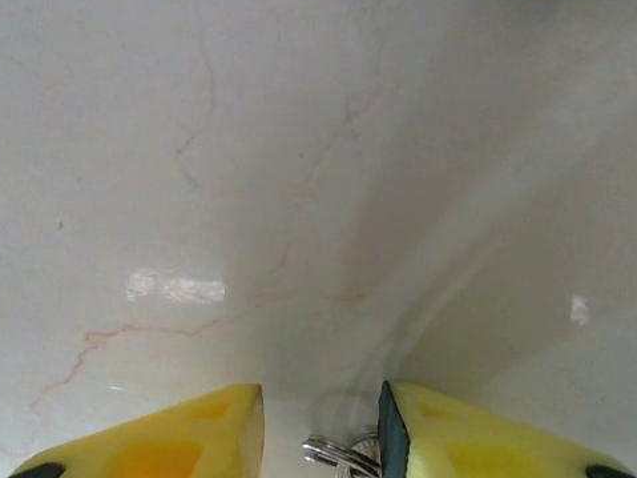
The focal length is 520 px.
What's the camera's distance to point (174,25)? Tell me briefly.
Point (174,25) appears at a camera distance of 7.1 centimetres.
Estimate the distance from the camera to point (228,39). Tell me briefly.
The camera sees point (228,39) at a depth of 7.0 centimetres.
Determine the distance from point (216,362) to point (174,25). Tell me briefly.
The estimated distance from point (174,25) to point (216,362) is 5.9 centimetres.
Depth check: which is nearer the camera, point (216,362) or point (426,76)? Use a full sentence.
In this photo, of point (216,362) and point (426,76), the one closer to the camera is point (426,76).
